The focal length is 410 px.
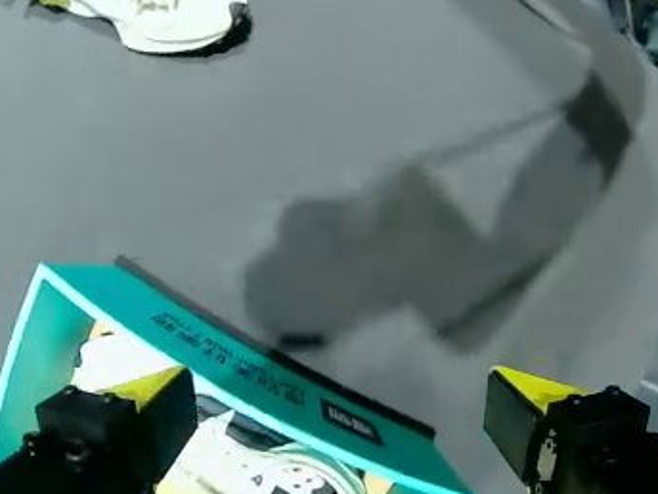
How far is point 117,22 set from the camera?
360 mm

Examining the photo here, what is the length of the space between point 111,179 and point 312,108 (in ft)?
0.732

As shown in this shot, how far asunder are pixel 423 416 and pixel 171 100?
424 mm

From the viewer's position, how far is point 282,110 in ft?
1.291

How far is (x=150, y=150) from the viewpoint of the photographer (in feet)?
1.251

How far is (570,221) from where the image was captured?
41.4 cm

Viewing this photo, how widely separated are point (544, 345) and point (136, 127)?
50.7 centimetres

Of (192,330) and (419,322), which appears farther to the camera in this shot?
(419,322)

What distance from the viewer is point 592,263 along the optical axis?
1.361ft

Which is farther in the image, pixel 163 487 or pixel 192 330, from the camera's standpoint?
pixel 163 487

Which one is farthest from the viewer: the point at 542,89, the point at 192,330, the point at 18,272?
the point at 542,89

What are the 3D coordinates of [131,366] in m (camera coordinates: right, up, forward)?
(-0.167, -0.101, 0.302)

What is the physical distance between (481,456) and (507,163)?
0.335m

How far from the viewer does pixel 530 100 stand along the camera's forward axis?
41.5 centimetres

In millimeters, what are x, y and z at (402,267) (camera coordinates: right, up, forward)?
(72, -20, 396)

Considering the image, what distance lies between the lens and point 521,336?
40.4 centimetres

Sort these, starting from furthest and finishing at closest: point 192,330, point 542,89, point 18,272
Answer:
1. point 542,89
2. point 18,272
3. point 192,330

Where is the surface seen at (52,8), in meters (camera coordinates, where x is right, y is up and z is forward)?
(-0.378, 0.307, 0.376)

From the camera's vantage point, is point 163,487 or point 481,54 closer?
point 163,487

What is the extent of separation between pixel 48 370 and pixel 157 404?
312 millimetres

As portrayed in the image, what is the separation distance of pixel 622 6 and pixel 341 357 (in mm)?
2071

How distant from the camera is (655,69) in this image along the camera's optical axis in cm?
43.8

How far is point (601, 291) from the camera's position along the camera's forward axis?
1.361ft
